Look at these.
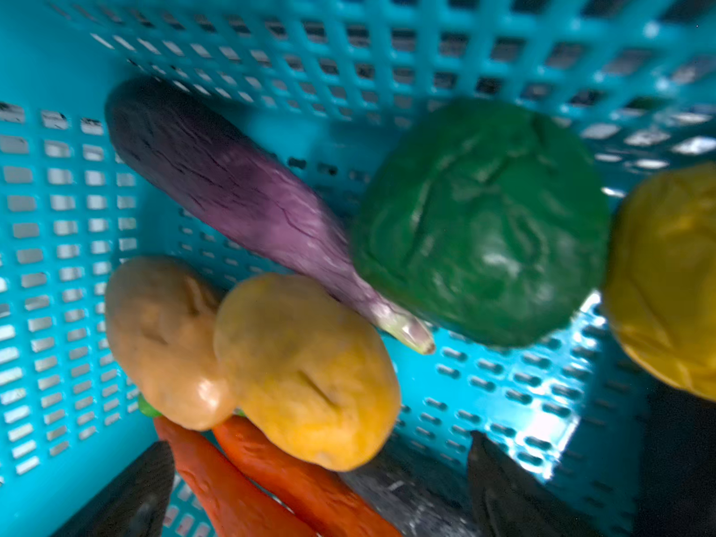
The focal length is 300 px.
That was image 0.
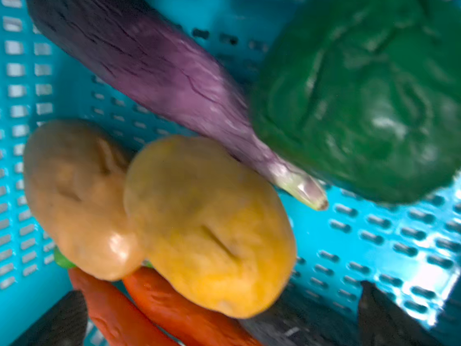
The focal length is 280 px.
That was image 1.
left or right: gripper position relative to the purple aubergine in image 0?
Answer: right
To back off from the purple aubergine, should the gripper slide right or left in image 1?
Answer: right
